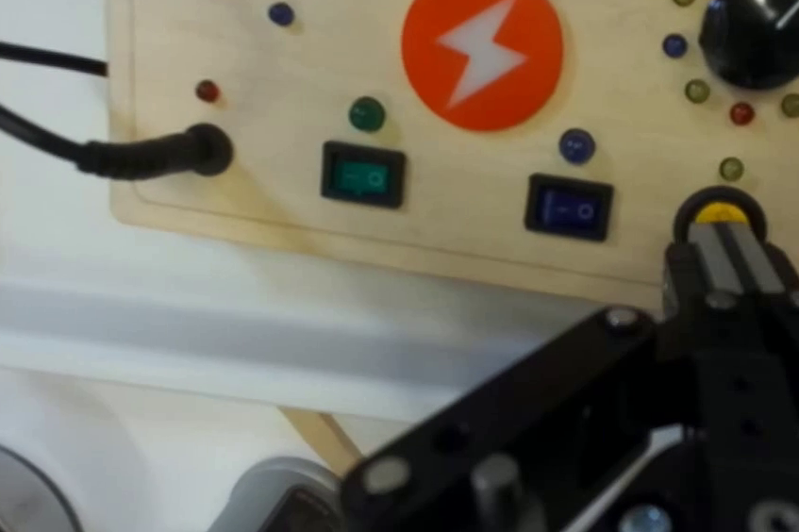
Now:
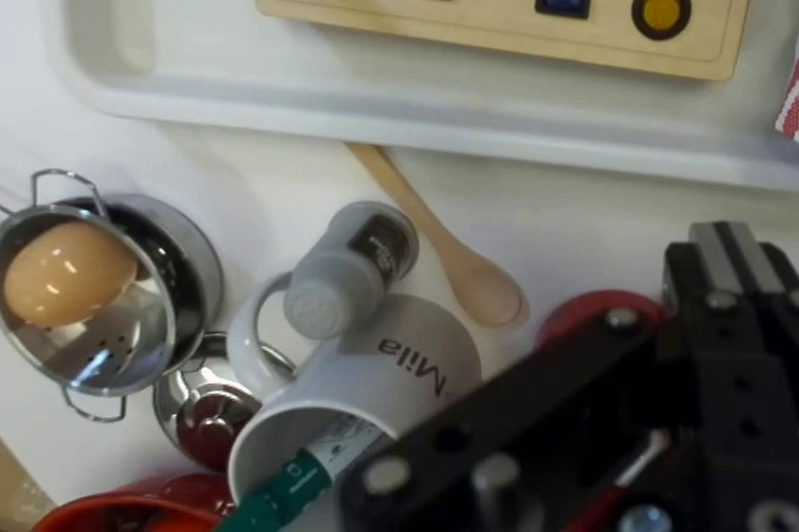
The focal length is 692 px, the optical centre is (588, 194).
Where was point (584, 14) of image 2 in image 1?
[600, 234]
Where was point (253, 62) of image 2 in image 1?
[127, 270]
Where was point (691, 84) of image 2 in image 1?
hidden
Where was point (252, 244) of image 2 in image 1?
[127, 511]
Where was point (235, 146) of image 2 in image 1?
[105, 378]
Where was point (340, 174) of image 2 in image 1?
[249, 420]
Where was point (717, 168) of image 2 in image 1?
out of view
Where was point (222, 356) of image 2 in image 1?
out of view
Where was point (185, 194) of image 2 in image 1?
[36, 439]
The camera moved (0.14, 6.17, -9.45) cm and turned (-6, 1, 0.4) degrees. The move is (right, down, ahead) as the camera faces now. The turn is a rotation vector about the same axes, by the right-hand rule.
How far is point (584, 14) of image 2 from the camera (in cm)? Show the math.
Match in image 1: (600, 234)
Lens distortion: small
Corrected for the turn = (600, 234) rotated by (6, -1, -0.4) degrees = (588, 161)
Disparity in y = 161 - 14 = 147 px
Pixels from centre = 161 - 194 = -33 px
Depth = (focal length * move down - pixels from centre * move ahead) / disparity = (692 * 6.17 - (-33) * (-9.45)) / 147 = (4269.64 - 311.85) / 147 = 3957.79 / 147 = 26.9 cm
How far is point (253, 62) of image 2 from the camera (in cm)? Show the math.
Match in image 1: (127, 270)
Lens distortion: small
Corrected for the turn = (127, 270) rotated by (6, -1, -0.4) degrees = (113, 201)
Disparity in x = 113 - 253 = -140 px
Pixels from centre = 113 - 588 = -475 px
Depth = (focal length * move right - pixels from centre * move ahead) / disparity = (692 * 0.14 - (-475) * (-9.45)) / (-140) = (96.88 - 4488.75) / (-140) = -4391.87 / (-140) = 31.4 cm
